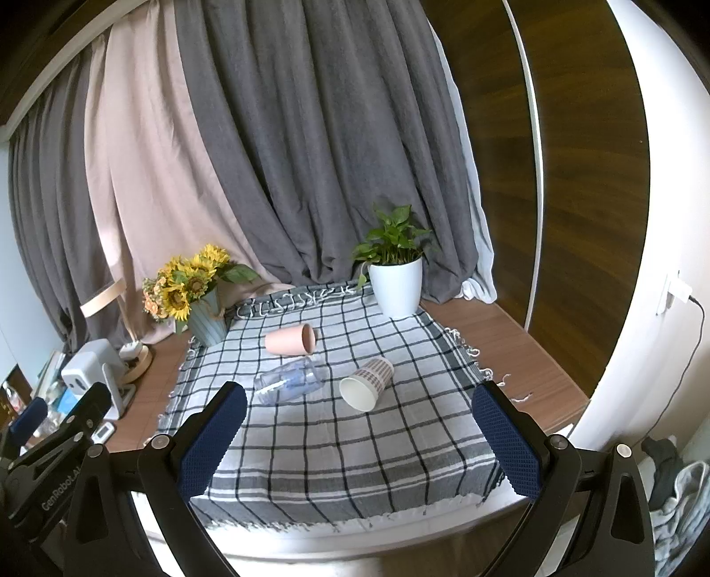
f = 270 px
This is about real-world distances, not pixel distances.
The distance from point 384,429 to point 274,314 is 21 in.
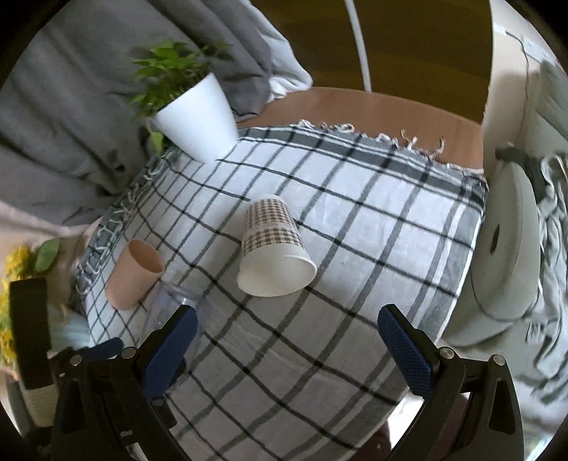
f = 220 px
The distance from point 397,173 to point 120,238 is 22 in.
